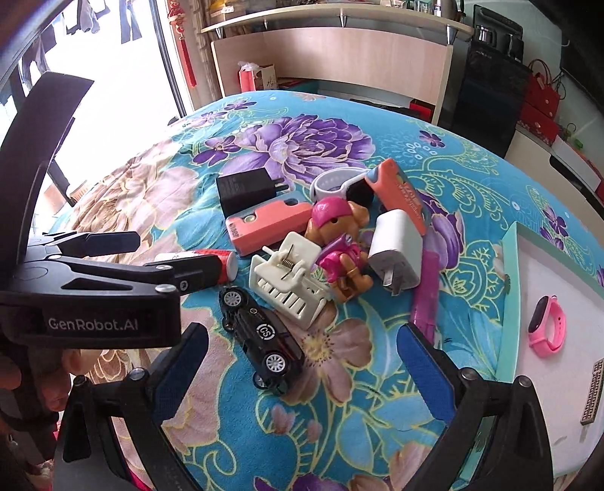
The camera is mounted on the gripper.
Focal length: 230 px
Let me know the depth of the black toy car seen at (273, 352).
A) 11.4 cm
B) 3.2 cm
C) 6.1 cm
A)
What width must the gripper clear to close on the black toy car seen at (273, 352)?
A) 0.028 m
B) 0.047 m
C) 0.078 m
A)
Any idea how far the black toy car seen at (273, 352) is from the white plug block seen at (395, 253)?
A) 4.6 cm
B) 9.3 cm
B)
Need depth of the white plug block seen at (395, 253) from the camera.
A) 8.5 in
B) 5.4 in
B)
